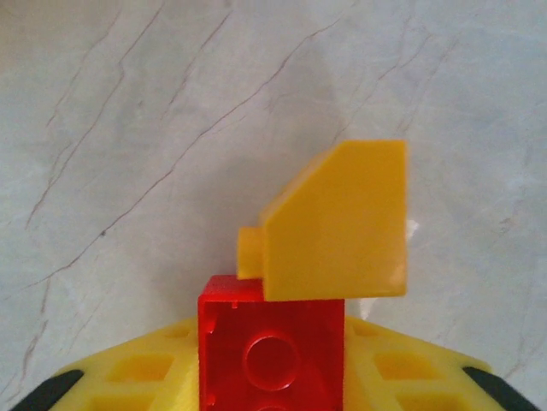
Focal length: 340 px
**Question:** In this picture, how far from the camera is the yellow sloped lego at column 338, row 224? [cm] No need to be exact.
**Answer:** 7

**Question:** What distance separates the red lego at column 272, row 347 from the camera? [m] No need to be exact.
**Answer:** 0.07

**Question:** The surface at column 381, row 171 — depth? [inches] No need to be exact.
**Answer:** 3

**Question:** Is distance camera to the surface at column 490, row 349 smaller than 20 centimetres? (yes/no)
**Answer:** Yes

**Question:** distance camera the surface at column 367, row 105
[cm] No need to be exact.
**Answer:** 10

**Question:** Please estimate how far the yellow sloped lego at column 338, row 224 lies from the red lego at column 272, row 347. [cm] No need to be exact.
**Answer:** 3

